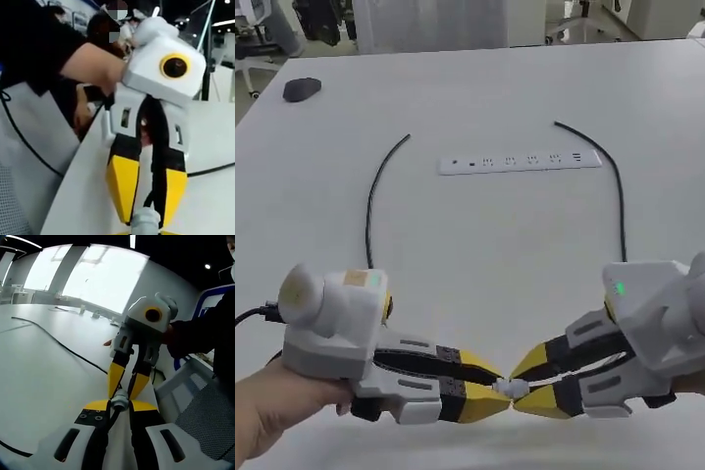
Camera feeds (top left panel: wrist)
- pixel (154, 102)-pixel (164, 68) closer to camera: pixel (164, 68)
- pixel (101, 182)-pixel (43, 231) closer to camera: pixel (43, 231)
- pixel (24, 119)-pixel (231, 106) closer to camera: pixel (24, 119)
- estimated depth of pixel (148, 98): 18.7 cm
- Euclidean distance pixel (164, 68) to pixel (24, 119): 23.7 cm
